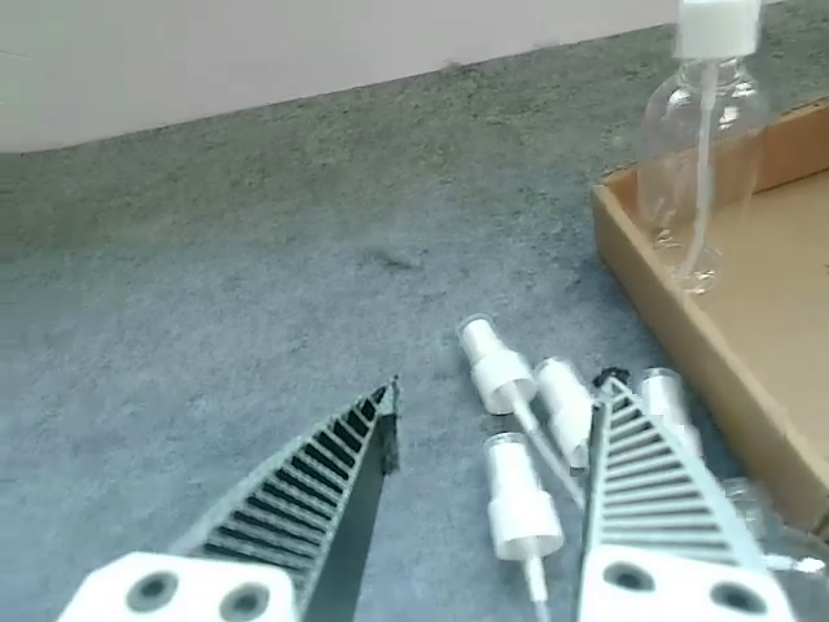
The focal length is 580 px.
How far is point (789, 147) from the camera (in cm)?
26.8
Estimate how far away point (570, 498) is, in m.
0.218
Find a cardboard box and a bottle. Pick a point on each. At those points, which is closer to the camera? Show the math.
Cardboard box: pixel (746, 342), depth: about 23.8 cm
Bottle: pixel (706, 115), depth: about 19.7 cm
Depths: 19.7 < 23.8
Closer: bottle
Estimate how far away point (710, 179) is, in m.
0.210
